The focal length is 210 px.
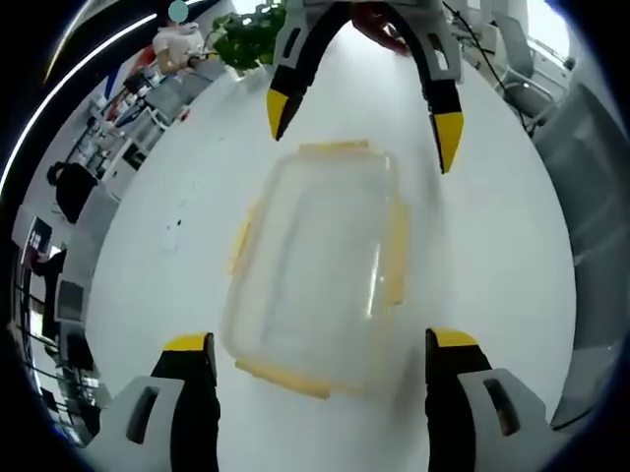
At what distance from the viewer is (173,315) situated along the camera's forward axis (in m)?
0.223

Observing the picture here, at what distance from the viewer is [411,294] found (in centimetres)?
16.4

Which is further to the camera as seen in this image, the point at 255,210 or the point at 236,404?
the point at 255,210

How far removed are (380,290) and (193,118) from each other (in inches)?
32.13

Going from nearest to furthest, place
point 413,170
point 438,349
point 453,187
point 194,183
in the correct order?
1. point 438,349
2. point 453,187
3. point 413,170
4. point 194,183

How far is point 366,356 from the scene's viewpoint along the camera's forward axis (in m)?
0.151

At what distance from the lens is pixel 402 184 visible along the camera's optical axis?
0.212 meters

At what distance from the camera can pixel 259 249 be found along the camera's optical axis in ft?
0.744

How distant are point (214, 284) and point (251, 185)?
144 millimetres

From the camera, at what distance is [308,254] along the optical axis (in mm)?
207

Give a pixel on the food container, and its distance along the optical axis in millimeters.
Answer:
[320,270], 197 millimeters

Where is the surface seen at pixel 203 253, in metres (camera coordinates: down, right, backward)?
(0.022, -0.158, -0.251)

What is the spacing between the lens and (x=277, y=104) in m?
0.144

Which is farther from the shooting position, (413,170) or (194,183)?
(194,183)

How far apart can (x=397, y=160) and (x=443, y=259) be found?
0.422ft

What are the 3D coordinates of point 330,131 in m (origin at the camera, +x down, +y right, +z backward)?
(-0.157, 0.015, -0.284)

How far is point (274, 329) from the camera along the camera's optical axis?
183mm

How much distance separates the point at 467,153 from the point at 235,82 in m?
0.860
